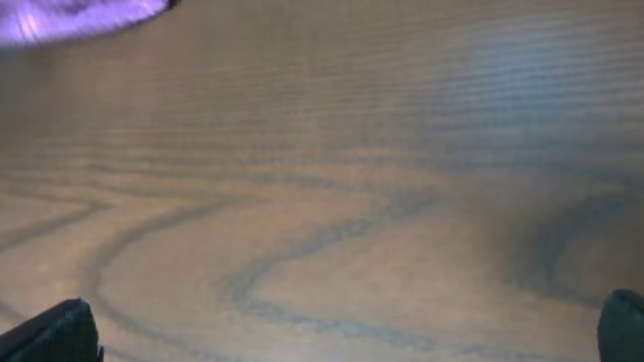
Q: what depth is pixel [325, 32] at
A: approximately 11.4 in
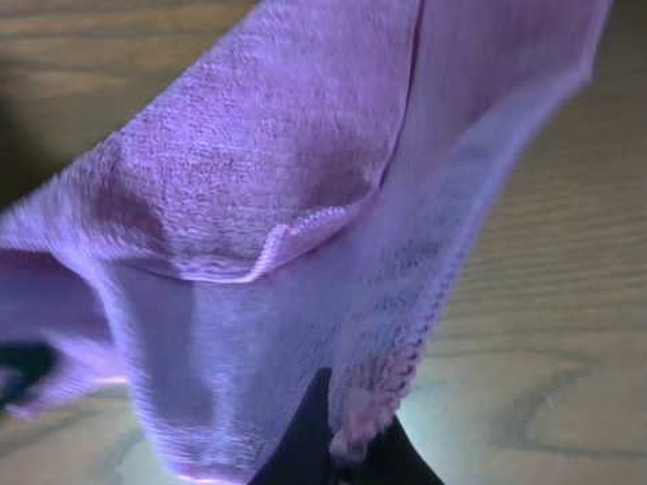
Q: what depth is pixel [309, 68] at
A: approximately 8.2 in
